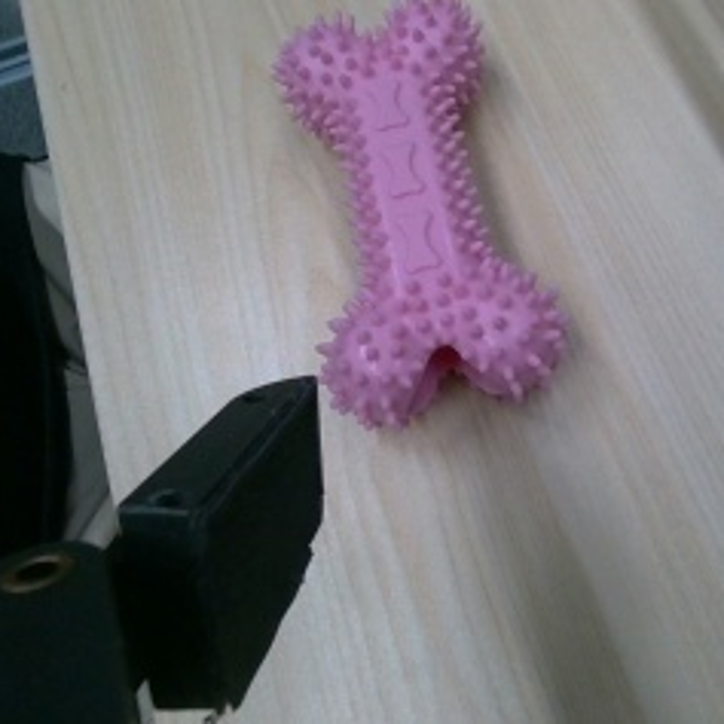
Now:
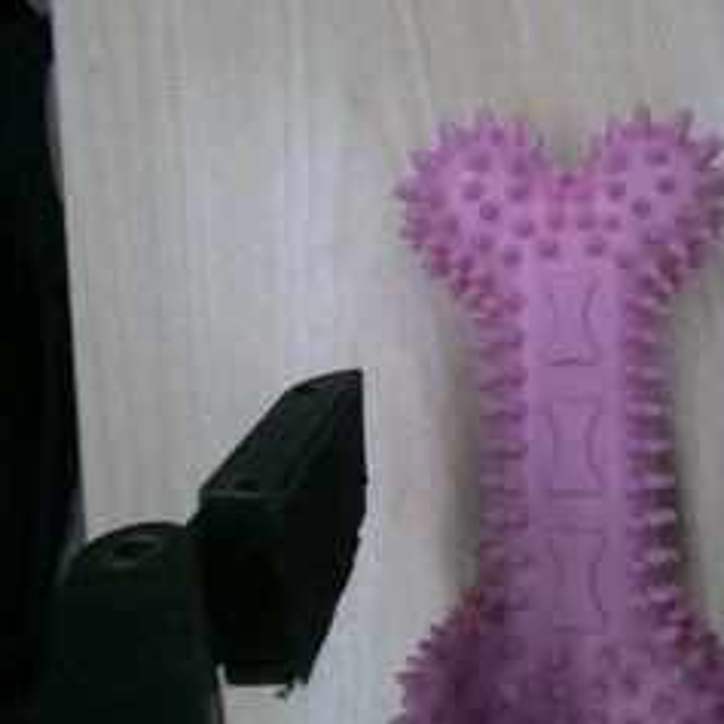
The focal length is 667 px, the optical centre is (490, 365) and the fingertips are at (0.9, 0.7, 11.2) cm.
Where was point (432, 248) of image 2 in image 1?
[297, 96]
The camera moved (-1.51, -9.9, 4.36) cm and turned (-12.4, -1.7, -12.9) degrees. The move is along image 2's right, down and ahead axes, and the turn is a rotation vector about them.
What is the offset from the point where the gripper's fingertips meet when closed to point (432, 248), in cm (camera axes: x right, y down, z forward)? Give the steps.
Same point in image 1: (297, 96)
Lens distortion: small
Corrected for the turn = (297, 96) rotated by (12.4, 1.7, 12.9) degrees = (385, -128)
Parallax in y = -128 − 248 = -376 px
Pixels from centre = -128 − 365 = -493 px
Depth = (focal length × move down − pixels from centre × move ahead) ÷ parallax = (667 × (-9.9) − (-493) × 4.36) ÷ (-376) = (-6603.3 − (-2149.48)) ÷ (-376) = -4453.82 ÷ (-376) = 11.8 cm
Right of the camera = (x − centre x) × depth ÷ focal length = (432 − 490) × 11.8 ÷ 667 = -1.0 cm
Down from the camera = (y − centre y) × depth ÷ focal length = (248 − 365) × 11.8 ÷ 667 = -2.1 cm
Offset = (right, down, depth) − fingertips = (-1.0, -2.1, 11.8) − (0.9, 0.7, 11.2) = (-1.9, -2.8, 0.6) cm
If I closed now, would that point be between the fingertips? no
